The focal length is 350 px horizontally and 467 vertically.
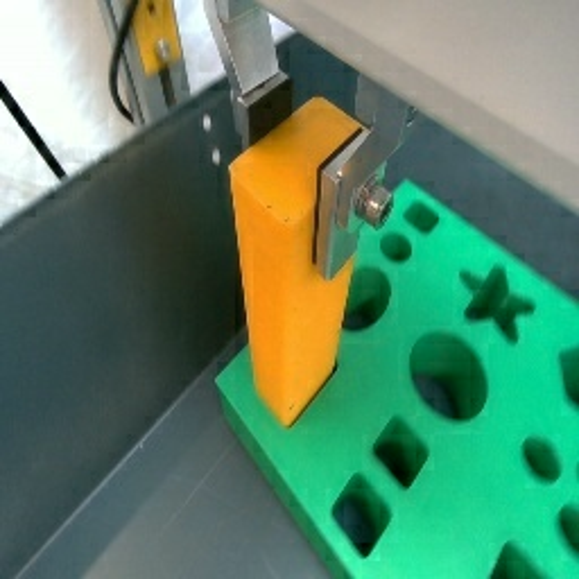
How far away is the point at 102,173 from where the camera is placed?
0.21m

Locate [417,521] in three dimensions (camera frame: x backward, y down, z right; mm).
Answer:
(-200, 99, 77)

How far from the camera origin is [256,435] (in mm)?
224

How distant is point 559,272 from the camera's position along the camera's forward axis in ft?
1.02

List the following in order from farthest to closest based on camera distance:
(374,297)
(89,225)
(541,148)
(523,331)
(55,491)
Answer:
(374,297) > (523,331) > (55,491) > (89,225) > (541,148)

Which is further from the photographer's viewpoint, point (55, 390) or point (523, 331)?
point (523, 331)

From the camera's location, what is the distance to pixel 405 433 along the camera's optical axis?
0.756 feet

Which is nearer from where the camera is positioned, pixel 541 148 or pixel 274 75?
pixel 541 148

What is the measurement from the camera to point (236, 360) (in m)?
0.25

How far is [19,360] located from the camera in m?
0.20

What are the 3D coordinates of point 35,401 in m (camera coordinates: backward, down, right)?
(-0.211, 0.051, -0.150)

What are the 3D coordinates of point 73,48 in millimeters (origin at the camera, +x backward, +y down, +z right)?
(-259, -134, -155)

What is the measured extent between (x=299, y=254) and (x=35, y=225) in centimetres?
14.9

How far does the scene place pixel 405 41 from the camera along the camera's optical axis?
7.0cm

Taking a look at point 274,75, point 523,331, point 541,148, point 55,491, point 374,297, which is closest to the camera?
point 541,148

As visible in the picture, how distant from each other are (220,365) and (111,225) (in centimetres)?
12.8

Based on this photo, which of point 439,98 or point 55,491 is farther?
point 55,491

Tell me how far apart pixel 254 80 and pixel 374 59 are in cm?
7.0

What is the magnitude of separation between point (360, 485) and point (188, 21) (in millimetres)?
323

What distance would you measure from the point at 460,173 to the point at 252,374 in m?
0.26

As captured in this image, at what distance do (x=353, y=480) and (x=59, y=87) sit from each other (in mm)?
294

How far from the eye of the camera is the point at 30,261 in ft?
0.63

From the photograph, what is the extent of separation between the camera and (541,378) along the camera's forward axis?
240mm
